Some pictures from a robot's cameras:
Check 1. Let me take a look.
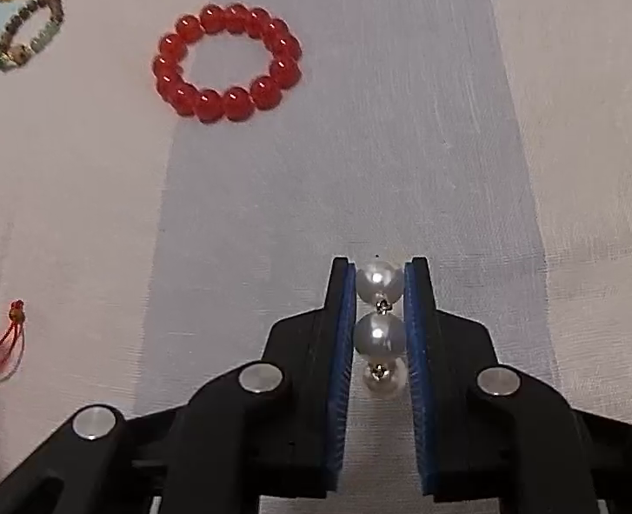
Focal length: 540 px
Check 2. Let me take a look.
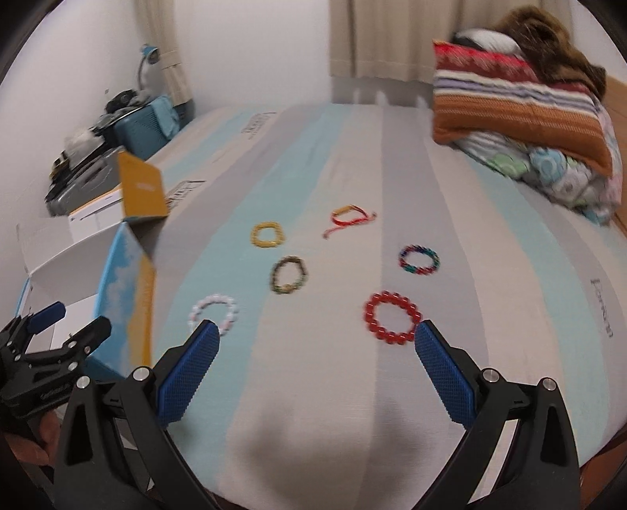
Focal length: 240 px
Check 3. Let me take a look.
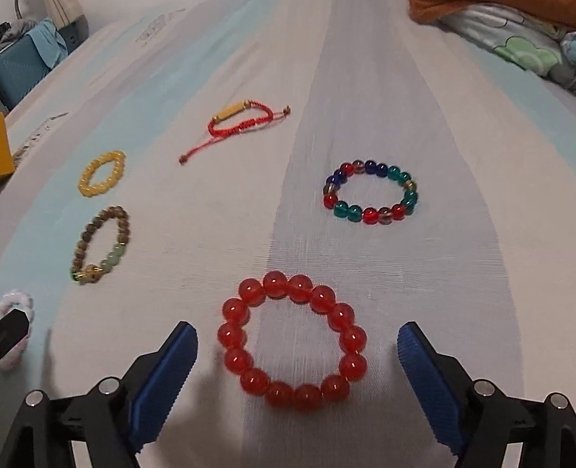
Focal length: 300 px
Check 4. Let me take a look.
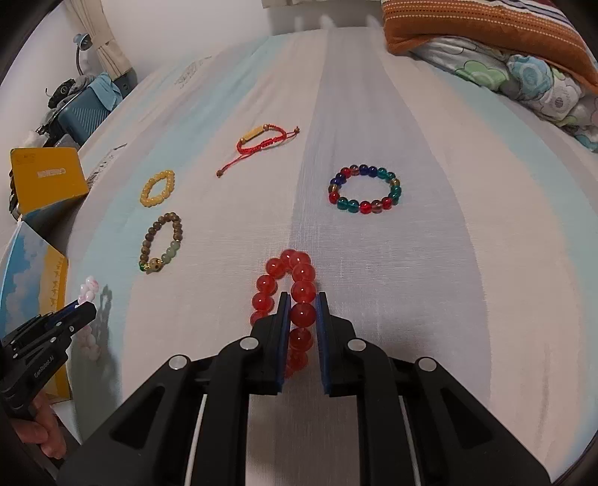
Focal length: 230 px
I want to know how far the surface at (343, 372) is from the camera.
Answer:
65 millimetres, roughly.
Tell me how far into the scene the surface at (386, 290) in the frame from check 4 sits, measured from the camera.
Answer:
The surface at (386, 290) in the frame from check 4 sits about 149 millimetres away.
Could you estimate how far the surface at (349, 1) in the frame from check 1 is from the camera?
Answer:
That's 248 millimetres.
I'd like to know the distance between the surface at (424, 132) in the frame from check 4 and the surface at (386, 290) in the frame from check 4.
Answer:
Best guess: 219 millimetres.
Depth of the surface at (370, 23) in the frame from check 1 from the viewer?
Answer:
It's about 239 millimetres away.
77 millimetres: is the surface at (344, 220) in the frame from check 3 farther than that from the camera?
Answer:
Yes.
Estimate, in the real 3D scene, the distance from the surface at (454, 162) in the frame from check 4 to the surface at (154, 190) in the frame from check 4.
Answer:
Roughly 371 millimetres.
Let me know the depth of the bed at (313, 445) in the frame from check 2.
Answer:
Approximately 192 millimetres.
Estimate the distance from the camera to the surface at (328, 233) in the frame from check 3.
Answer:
Estimated at 179 millimetres.
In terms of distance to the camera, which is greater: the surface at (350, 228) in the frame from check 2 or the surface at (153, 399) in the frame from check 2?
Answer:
The surface at (350, 228) in the frame from check 2 is further.
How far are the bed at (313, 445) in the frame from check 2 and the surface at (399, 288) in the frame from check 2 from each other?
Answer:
~228 millimetres
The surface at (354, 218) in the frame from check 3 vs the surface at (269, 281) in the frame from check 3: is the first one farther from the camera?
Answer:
Yes.
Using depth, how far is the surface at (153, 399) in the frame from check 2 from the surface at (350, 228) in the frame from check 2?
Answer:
About 391 millimetres, straight-line.
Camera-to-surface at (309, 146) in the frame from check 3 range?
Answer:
About 234 millimetres.
